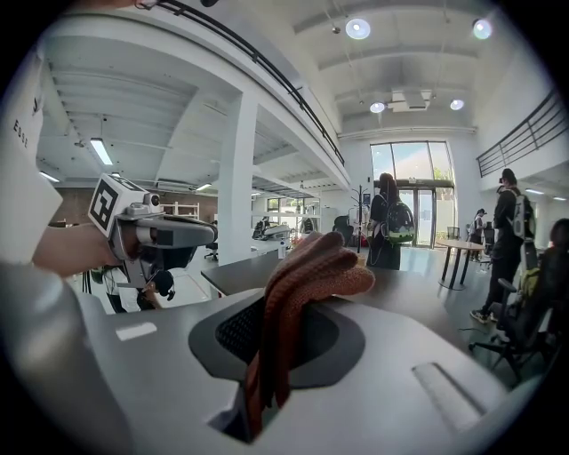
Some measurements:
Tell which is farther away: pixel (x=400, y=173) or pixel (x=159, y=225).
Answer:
Pixel (x=400, y=173)
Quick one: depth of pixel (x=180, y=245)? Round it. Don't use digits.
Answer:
Fourteen centimetres
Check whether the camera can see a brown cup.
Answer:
Nope
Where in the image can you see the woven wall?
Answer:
No woven wall in view
